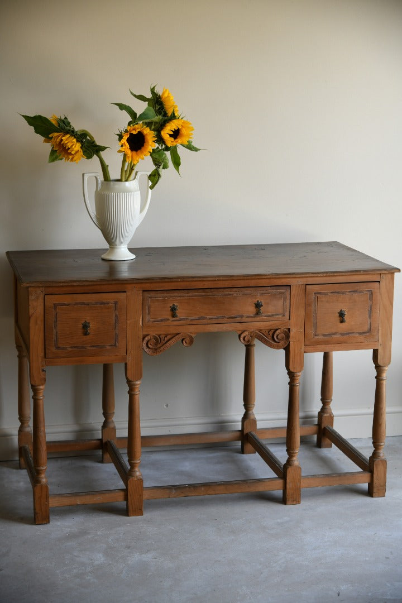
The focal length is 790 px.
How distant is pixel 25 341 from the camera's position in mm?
2844

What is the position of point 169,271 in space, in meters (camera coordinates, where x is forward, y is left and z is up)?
(2.82, 0.11, 0.11)

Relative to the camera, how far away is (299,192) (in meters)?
3.46

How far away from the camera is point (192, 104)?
129 inches

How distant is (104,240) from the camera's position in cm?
331

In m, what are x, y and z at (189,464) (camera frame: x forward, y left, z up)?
(3.35, 0.05, -0.70)

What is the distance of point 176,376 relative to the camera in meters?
3.50

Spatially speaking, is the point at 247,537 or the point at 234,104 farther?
the point at 234,104

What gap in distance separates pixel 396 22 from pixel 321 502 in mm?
2046

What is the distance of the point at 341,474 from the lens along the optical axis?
3066mm

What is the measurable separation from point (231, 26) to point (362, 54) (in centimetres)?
59

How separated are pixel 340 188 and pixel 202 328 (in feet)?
3.60

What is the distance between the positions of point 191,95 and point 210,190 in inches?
15.8

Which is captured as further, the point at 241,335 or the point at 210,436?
the point at 210,436

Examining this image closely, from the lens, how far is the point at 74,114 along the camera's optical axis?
318 centimetres

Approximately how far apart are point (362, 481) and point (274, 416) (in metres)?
0.64

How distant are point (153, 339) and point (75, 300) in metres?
0.32

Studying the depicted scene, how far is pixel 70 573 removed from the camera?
2494mm

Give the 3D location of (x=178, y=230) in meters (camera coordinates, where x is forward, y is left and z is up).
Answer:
(3.38, 0.09, 0.30)

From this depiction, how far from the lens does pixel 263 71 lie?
3314 millimetres

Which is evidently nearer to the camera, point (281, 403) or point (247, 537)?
point (247, 537)
